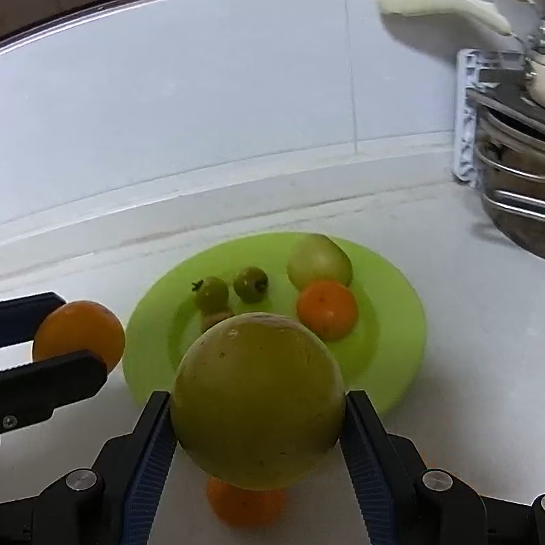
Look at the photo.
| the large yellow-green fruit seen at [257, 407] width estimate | 5 cm |
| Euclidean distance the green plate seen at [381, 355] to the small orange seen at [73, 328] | 20 cm |
